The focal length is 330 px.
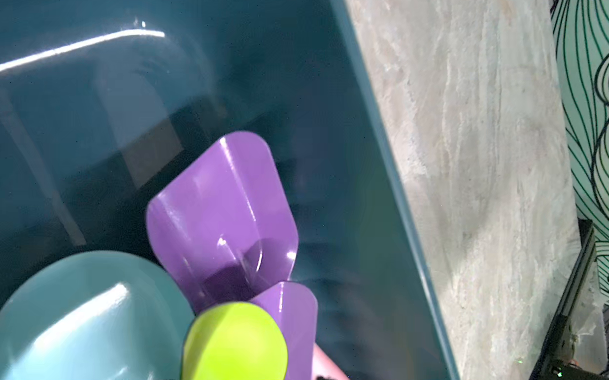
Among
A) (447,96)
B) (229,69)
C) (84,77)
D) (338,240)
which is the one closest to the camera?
(84,77)

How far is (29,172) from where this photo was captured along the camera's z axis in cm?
9.9

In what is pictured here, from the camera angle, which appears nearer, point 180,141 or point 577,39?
point 180,141

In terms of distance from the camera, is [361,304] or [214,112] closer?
[214,112]

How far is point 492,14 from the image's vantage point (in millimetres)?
378

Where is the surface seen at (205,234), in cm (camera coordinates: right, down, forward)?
(-3.9, 1.6, 12.4)

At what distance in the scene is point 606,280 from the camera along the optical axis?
0.727 metres

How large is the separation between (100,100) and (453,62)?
292mm

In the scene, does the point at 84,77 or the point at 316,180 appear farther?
the point at 316,180

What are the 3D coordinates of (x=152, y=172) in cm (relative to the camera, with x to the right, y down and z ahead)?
(-6.3, -0.7, 12.8)

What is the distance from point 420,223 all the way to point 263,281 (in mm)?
165

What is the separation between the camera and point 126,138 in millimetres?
120

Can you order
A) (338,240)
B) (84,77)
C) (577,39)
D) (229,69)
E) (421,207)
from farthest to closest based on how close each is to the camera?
(577,39)
(421,207)
(338,240)
(229,69)
(84,77)

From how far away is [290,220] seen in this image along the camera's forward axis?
0.505 feet

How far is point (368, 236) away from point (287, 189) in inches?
1.62

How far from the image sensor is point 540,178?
0.484 metres

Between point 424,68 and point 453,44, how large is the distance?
0.058 meters

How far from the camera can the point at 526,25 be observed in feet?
1.482

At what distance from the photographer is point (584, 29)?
56.7 cm

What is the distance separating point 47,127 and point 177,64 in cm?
5.5

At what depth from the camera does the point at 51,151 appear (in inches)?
4.06

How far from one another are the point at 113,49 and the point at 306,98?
2.93 inches

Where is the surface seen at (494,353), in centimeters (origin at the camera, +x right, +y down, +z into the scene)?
(19.7, 16.4, 38.7)
